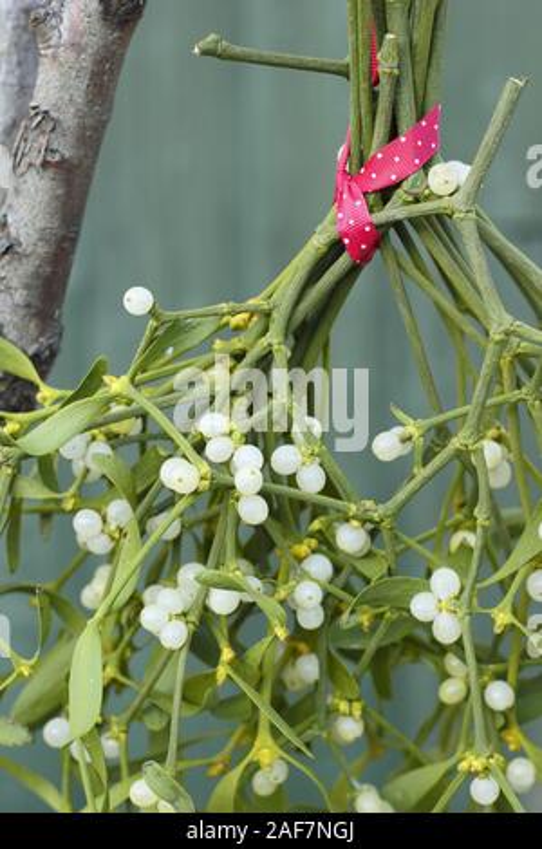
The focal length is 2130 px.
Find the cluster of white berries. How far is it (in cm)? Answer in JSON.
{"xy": [170, 607], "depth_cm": 62.0}
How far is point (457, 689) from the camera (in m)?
0.683
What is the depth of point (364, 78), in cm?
61.9
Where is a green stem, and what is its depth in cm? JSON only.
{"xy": [268, 56], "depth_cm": 63.0}
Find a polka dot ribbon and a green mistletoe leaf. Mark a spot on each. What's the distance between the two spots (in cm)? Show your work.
Polka dot ribbon: at (380, 179), depth ≈ 63.0 cm
Green mistletoe leaf: at (85, 681), depth ≈ 58.0 cm
Gap across the image ≈ 16.5 cm
Depth gap = 63.0 - 58.0 = 5.0 cm
Straight-line distance = √(gap across the image² + depth gap²) = √(16.5² + 5.0²) = 17.2 cm
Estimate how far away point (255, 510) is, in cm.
61.2
